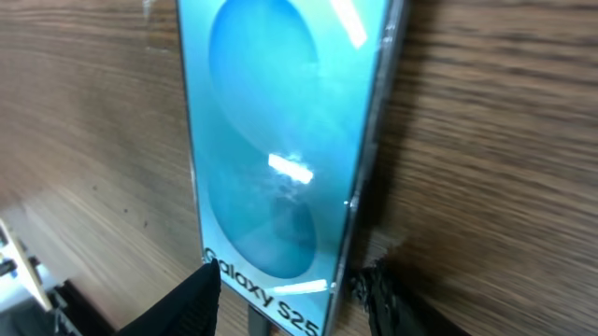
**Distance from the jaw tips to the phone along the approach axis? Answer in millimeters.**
5 mm

